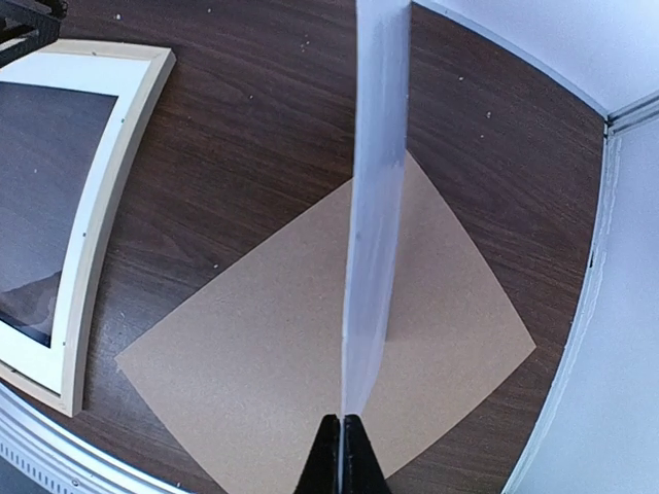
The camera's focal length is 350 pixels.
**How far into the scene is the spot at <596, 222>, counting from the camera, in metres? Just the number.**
0.412

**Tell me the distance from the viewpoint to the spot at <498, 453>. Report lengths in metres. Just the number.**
0.368

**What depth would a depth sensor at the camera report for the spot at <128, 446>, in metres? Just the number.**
0.314

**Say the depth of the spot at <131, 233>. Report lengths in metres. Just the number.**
0.335

